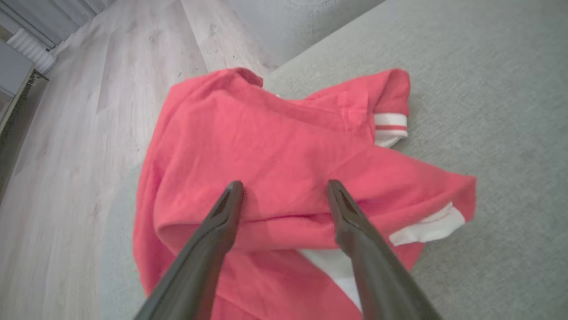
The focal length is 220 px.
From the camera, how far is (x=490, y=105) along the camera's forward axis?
0.164 m

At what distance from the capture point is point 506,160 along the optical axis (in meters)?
0.144

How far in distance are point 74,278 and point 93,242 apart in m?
0.134

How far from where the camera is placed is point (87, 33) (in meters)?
2.136

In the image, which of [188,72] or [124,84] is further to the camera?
[124,84]

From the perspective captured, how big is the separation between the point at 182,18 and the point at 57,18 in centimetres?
217.6

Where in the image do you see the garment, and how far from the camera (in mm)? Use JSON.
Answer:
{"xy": [275, 138], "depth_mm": 114}

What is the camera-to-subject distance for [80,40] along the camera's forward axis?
82.86 inches

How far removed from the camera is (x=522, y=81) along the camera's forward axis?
163 mm

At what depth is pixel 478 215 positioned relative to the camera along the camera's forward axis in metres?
0.137

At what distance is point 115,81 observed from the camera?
1.335 metres

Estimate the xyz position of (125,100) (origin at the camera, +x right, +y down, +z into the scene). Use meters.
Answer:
(-0.878, -0.386, 1.174)

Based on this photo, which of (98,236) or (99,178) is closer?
(98,236)

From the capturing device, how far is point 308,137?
116 millimetres

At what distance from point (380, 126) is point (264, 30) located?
2.043 ft

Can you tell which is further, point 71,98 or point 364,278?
point 71,98

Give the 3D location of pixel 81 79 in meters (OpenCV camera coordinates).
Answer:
(-1.536, -0.682, 1.567)

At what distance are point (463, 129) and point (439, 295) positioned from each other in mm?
122
